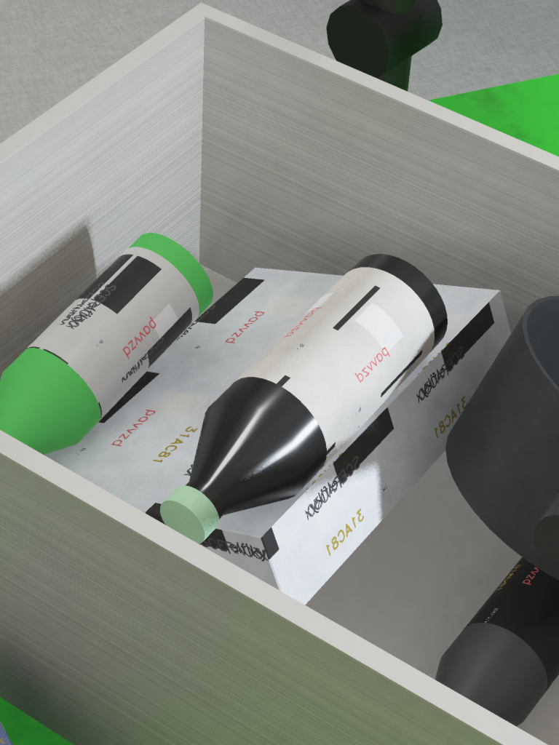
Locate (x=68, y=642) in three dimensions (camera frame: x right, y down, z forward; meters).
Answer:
(-0.115, 0.147, 1.003)

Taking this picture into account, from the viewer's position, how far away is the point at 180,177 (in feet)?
4.262

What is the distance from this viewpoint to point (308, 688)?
2.907 ft

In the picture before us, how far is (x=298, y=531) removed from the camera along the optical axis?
1.033 m

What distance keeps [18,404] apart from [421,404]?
24.4 cm

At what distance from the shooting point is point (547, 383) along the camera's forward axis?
1021mm

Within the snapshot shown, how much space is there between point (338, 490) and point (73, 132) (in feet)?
0.957

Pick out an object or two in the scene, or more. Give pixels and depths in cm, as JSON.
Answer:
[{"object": "bottle", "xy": [309, 393], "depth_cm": 101.1}]

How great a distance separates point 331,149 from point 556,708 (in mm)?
397

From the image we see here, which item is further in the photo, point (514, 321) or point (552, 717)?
point (514, 321)

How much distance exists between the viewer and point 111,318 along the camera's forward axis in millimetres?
1143

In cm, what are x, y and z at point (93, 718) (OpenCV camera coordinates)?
(-10.5, 19.5, 103.5)

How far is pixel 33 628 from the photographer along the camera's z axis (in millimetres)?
1017

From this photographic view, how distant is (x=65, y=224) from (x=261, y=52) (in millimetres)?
173

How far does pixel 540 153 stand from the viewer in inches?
44.82

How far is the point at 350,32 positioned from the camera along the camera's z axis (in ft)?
4.457

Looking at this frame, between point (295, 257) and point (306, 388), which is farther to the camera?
point (295, 257)
